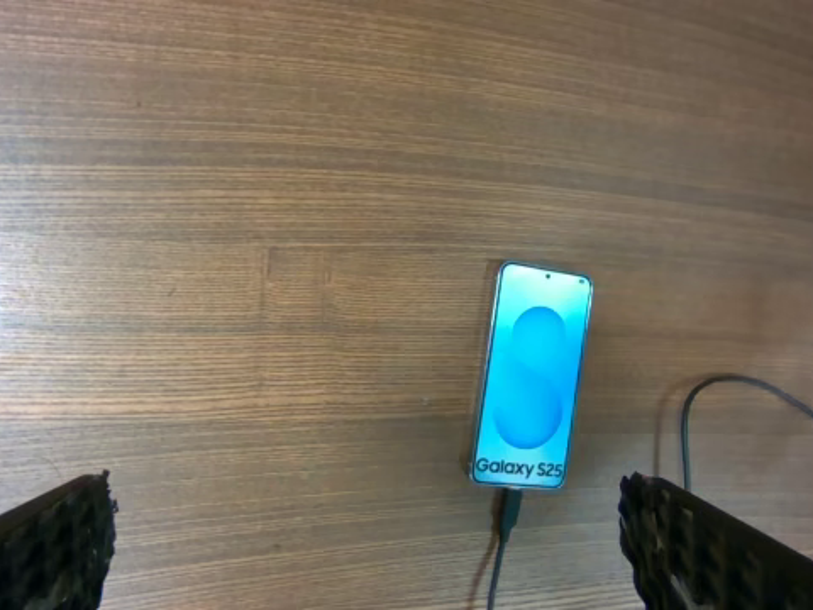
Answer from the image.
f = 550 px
How much does the wrist need to advance for the fingertips to be even with the phone at pixel (525, 409), in meters?
Answer: 0.227m
The phone at pixel (525, 409) left of the gripper?
Answer: Nope
